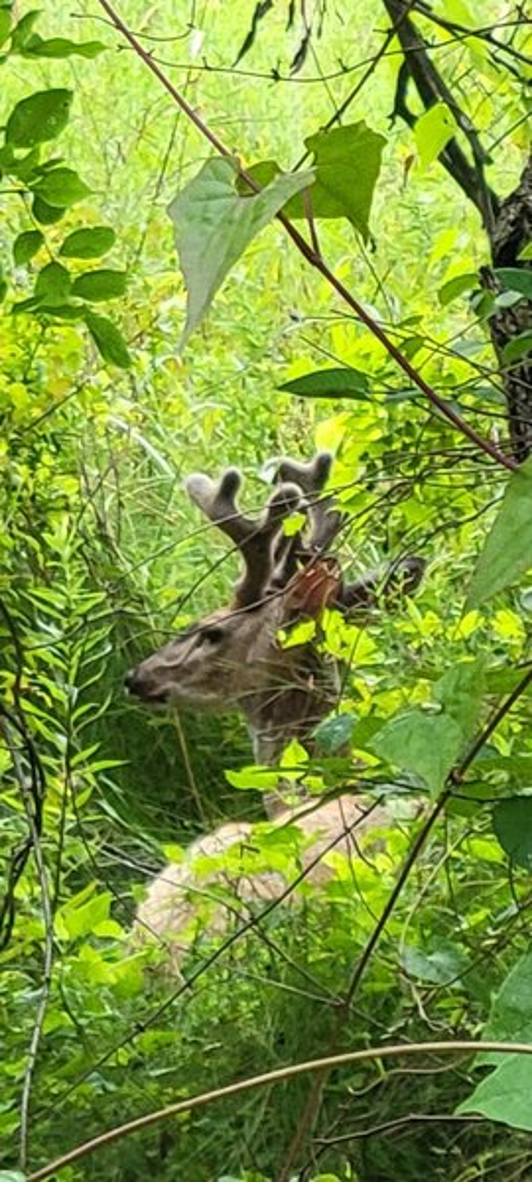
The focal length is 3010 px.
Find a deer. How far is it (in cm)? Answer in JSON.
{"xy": [265, 692], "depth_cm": 450.4}
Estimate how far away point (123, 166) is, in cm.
530.4
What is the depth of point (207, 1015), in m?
2.948
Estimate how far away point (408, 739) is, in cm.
202.0
